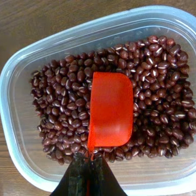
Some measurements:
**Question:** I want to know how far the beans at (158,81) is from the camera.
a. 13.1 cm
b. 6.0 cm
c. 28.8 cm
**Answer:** a.

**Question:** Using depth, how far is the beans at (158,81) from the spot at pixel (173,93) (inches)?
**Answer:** 0.5 in.

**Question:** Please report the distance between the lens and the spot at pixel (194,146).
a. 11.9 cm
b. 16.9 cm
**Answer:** b.

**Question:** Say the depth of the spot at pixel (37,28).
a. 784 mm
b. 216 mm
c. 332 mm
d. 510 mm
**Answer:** b.

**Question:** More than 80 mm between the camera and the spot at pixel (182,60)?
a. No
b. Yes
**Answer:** b.

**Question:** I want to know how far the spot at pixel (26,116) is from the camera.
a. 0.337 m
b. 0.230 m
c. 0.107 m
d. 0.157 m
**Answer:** d.

